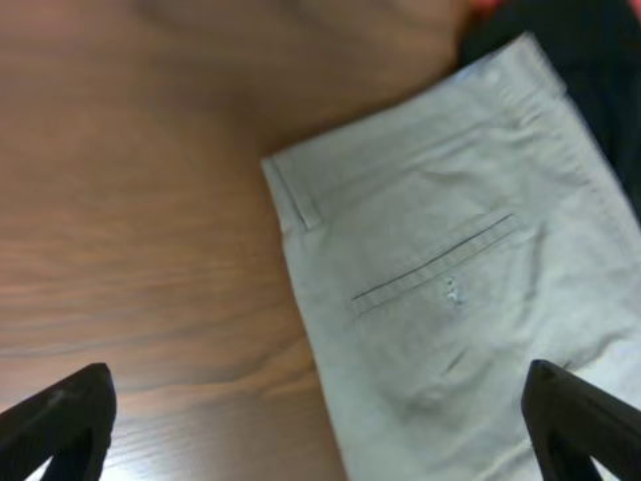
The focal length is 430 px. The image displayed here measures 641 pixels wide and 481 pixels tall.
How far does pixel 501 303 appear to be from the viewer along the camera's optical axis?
0.979ft

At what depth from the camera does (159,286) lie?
256 mm

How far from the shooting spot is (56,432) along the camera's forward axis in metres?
0.079

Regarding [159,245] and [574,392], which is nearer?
[574,392]

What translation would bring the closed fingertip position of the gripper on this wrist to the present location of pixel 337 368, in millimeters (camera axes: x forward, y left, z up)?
(185, -12, -48)

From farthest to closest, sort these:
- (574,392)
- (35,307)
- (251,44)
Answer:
1. (251,44)
2. (35,307)
3. (574,392)

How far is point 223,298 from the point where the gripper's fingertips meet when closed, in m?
0.182

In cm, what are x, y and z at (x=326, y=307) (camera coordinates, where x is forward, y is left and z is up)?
(27.7, -0.4, -4.3)

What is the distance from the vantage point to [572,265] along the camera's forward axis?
0.304 m

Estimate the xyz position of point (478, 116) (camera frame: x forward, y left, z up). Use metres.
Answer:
(0.296, -0.108, 0.084)

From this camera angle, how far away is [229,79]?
27.6cm

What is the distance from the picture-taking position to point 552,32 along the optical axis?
12.07 inches

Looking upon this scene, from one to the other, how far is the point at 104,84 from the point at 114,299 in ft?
0.415

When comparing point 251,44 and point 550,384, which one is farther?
point 251,44

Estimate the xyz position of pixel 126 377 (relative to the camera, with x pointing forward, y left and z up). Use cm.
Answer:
(24.8, 11.2, -7.9)

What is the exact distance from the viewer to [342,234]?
27.8 centimetres

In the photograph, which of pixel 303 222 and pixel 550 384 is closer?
pixel 550 384

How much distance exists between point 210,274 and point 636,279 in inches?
11.75

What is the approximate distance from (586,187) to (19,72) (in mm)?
364

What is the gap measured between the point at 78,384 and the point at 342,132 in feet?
0.777

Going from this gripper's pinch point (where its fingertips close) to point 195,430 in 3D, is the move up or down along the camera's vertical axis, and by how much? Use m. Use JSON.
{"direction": "down", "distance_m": 0.080}

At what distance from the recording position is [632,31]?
1.067ft

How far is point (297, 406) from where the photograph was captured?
0.916 feet

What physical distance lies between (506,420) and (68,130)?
338mm

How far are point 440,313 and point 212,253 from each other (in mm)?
153

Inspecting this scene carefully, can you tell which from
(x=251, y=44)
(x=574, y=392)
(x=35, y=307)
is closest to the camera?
(x=574, y=392)

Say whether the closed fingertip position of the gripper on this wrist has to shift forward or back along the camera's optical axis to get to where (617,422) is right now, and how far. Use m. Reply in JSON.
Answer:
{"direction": "back", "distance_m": 0.028}
